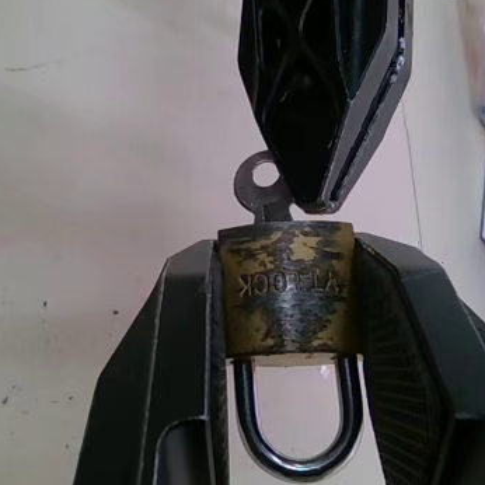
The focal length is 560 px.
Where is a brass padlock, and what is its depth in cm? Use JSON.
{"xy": [290, 296], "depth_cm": 8.9}
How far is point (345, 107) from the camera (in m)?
0.093
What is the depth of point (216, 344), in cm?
7.5
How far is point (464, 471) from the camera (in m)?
0.060
